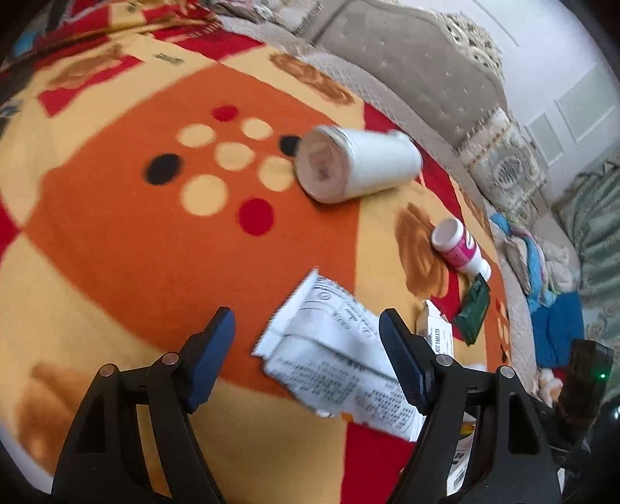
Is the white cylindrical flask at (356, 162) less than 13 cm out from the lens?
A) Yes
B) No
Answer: B
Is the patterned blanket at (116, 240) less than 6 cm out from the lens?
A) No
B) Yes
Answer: A
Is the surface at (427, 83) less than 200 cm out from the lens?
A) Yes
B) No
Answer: A
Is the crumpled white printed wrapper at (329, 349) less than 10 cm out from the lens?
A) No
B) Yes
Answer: A
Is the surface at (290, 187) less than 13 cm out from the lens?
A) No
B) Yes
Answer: A
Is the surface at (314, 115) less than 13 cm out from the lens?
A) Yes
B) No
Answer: B
